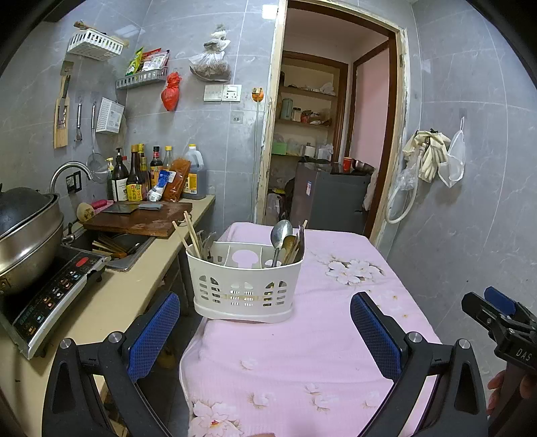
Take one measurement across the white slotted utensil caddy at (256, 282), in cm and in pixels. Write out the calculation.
True size ≈ 17.2 cm
Edge pixels: (191, 278), (295, 285)
Size in the image = √((295 − 191)² + (285 − 278)²) = 104 px
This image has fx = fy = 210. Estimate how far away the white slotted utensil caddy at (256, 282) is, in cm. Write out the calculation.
Depth = focal length × true size / size in the image = 210 × 17.2 / 104 = 34.7 cm
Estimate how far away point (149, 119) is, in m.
0.798
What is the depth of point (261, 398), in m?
0.207
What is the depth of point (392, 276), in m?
0.514
